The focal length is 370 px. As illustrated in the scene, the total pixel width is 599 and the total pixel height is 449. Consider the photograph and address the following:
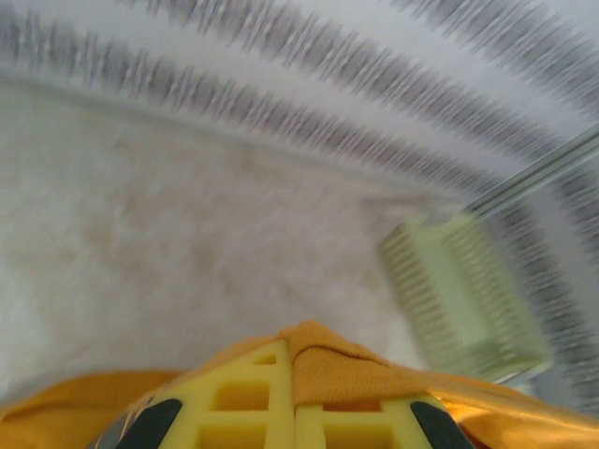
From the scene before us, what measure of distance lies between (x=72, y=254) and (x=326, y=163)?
1.481 ft

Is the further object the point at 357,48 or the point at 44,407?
the point at 357,48

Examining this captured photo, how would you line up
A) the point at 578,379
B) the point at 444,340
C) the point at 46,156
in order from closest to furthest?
the point at 46,156 → the point at 444,340 → the point at 578,379

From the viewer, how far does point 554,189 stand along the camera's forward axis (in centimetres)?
76.1

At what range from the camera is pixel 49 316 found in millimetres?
378

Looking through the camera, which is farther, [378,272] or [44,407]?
[378,272]

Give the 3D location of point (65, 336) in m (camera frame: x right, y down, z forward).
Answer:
(-0.235, 0.112, 0.376)

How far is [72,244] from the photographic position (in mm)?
422

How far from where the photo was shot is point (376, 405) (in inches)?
2.61

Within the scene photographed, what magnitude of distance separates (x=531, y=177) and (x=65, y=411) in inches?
35.31

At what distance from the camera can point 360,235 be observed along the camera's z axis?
66.6cm

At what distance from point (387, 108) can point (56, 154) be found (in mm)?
487

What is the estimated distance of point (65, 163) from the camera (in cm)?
46.5

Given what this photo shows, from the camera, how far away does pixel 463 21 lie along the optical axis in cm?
48.2

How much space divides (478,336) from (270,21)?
0.637m

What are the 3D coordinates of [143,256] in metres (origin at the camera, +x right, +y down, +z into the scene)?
(-0.186, 0.036, 0.455)

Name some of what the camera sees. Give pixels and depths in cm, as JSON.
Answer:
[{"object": "ribbed tray", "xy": [463, 295], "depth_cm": 72.2}]

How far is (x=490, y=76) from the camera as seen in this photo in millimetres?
566
